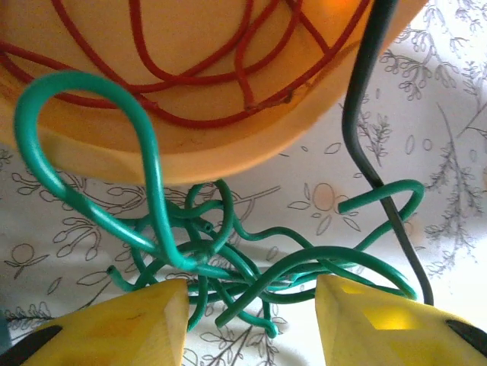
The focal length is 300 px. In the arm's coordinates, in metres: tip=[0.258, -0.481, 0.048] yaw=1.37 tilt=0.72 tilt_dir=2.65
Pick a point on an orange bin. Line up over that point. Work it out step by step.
Orange bin: at (210, 24)
Going straight down, the gripper lands at: (251, 292)
Offset right in the image ~ -0.012 m
Offset up in the image ~ 0.113 m
Image right, in the arm's axes = (cos(yaw), sin(yaw)) = (cos(1.37), sin(1.37)) = (0.199, 0.980)
Image up, in the arm's axes = (-sin(yaw), cos(yaw)) = (-0.980, 0.199)
Move = offset right * image right + offset up * image up = -0.012 * (0.199, 0.980) + 0.113 * (-0.980, 0.199) = (-0.113, 0.011) m
Target = tip + move = (0.258, -0.481) + (-0.113, 0.011) = (0.145, -0.470) m
Distance to move = sqrt((-0.113)**2 + 0.011**2) = 0.114 m
Lined up before moving (within 0.02 m)? 0.114 >= 0.02, so no
